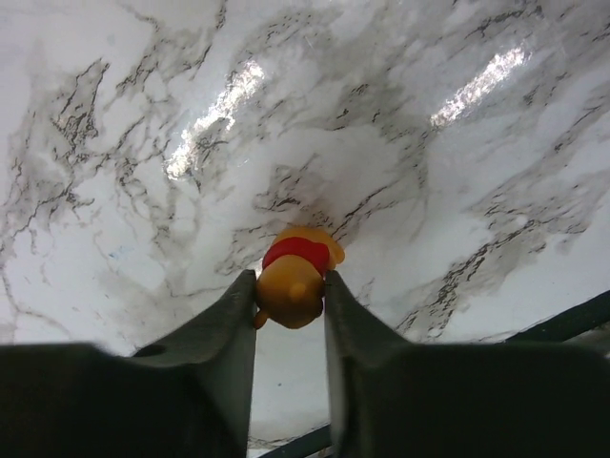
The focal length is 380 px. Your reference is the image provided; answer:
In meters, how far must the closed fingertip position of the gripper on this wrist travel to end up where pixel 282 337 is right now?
0.060

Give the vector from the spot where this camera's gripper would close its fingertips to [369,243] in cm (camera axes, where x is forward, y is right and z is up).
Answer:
(1.5, 3.3, 1.4)

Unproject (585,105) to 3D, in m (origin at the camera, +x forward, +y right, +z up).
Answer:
(0.128, 0.096, 0.043)

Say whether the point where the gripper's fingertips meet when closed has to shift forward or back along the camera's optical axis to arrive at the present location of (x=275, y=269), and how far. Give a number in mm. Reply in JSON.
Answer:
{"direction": "back", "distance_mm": 21}

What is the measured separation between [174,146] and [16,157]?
0.078 m

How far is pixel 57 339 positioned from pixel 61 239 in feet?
0.245

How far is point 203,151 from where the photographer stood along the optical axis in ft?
0.507

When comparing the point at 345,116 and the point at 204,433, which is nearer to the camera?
the point at 204,433

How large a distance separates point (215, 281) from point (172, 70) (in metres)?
0.096

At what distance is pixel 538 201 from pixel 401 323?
0.265ft

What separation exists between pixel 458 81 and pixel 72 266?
0.655 feet

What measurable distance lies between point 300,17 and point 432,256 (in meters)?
0.107

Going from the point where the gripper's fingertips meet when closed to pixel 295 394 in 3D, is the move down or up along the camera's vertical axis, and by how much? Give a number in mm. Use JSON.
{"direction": "down", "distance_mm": 75}

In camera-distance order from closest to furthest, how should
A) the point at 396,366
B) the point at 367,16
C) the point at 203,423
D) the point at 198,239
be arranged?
the point at 396,366 < the point at 203,423 < the point at 367,16 < the point at 198,239

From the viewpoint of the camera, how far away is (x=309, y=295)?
0.125 meters

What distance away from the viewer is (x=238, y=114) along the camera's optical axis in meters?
0.146

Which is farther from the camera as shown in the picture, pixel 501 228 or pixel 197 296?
pixel 197 296

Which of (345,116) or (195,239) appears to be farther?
(195,239)

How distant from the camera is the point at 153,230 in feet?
0.577

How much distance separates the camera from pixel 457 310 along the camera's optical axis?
0.570ft

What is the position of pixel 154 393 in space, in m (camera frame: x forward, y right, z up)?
(0.047, -0.019, -0.020)

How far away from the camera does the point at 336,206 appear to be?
158 millimetres

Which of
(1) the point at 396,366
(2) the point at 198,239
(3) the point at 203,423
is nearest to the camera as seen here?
(1) the point at 396,366

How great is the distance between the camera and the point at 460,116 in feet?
0.443

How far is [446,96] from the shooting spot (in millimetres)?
133

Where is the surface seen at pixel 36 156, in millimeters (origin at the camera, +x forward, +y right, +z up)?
(166, -122, 33)

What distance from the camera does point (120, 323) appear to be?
0.208m
